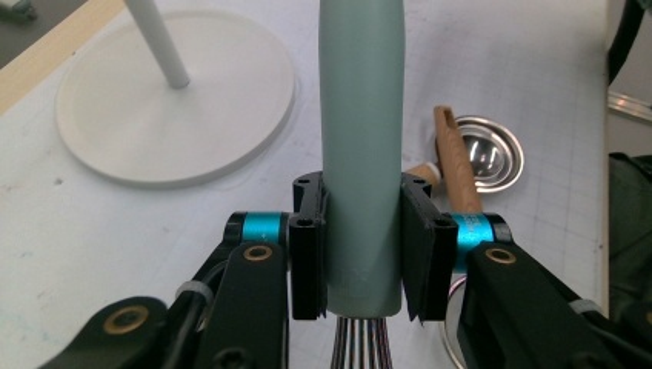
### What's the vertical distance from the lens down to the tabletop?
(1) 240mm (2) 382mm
(1)

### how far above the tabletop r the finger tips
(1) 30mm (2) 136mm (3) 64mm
(2)

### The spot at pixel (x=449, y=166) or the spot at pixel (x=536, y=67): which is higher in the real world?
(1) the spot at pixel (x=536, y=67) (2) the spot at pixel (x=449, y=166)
(2)

